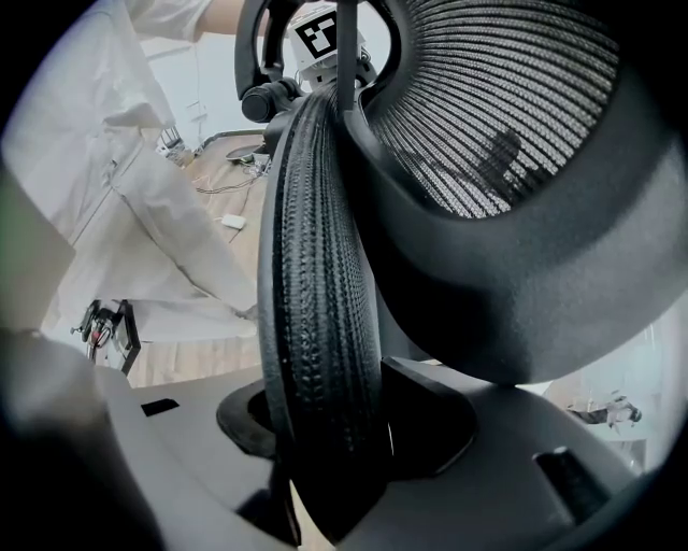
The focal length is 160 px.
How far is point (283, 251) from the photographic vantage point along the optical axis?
0.076 meters

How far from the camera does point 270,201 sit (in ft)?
0.266

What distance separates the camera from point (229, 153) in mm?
1359

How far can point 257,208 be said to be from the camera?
1172mm

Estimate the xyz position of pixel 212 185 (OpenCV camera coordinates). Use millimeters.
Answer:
(-1321, -886, 1226)

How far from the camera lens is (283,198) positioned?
0.265 ft

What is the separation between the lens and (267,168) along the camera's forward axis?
1329 mm

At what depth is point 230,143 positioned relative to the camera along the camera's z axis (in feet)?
4.903

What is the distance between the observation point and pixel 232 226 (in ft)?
3.568

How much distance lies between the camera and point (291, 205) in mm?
81
